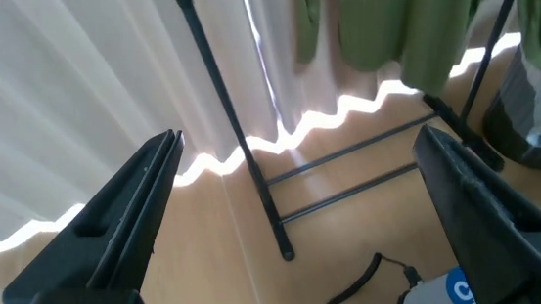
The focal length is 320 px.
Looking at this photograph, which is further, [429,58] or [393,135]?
[393,135]

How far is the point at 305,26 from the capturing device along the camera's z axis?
0.839m

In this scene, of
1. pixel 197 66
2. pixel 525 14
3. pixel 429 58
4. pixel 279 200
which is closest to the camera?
pixel 525 14

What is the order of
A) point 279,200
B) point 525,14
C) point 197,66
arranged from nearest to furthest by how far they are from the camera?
point 525,14, point 197,66, point 279,200

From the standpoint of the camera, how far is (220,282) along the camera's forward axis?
1.003 meters

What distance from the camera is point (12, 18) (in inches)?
27.26

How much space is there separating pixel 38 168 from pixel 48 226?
14.04 inches

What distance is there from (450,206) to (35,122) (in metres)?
1.053

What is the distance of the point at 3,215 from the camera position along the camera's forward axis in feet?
3.748

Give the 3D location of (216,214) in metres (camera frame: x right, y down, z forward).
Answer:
(-0.193, 0.224, 1.145)

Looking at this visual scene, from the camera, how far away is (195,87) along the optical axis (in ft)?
3.092

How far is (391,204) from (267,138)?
1.663ft

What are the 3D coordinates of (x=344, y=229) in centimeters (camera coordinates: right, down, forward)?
(23.6, 24.6, 101.2)

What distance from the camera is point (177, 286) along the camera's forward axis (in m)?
1.025

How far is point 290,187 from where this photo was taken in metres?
1.142

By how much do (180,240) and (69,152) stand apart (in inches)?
17.94

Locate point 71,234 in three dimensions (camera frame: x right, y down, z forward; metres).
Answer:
(-0.065, 0.027, 0.104)

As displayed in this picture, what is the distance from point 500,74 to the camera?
1.193 metres

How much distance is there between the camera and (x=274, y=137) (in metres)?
1.230

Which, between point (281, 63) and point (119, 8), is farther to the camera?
point (281, 63)

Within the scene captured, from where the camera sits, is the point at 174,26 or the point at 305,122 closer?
the point at 174,26

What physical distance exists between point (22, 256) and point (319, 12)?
53.23 inches

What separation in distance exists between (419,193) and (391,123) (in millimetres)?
297
